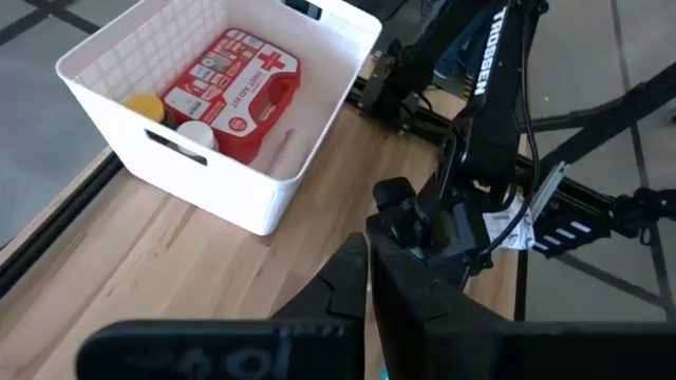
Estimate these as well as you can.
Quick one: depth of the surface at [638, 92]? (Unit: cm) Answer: 55.8
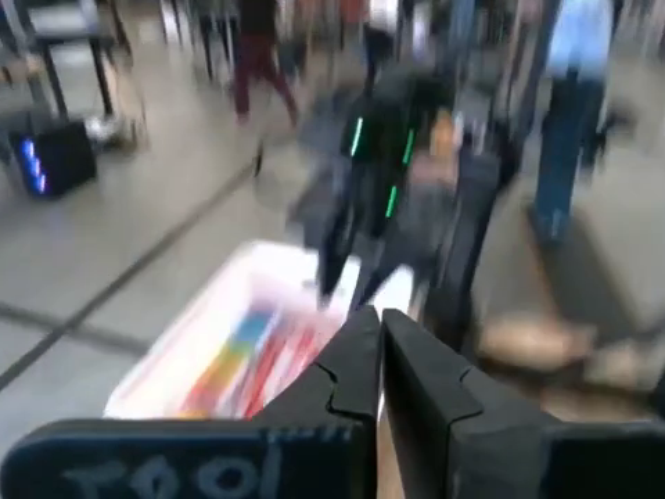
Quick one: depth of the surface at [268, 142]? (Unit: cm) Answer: 433.8
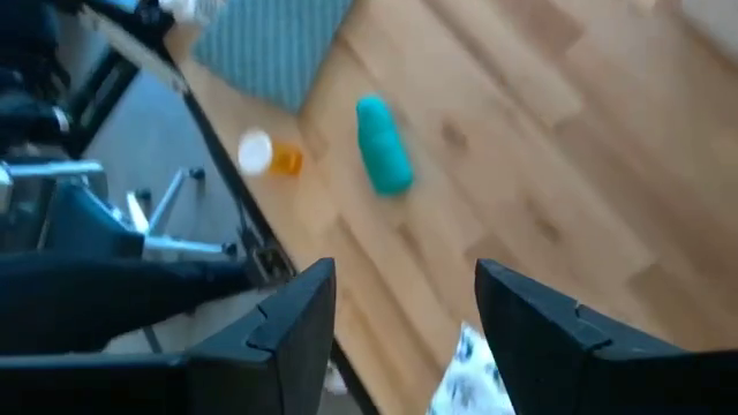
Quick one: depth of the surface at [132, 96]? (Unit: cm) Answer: 201.8
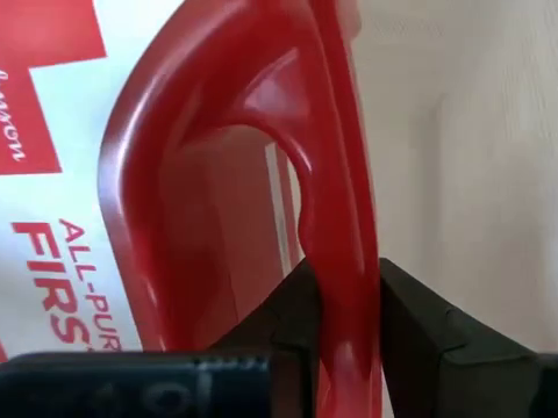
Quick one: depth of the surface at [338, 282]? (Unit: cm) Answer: 8.5
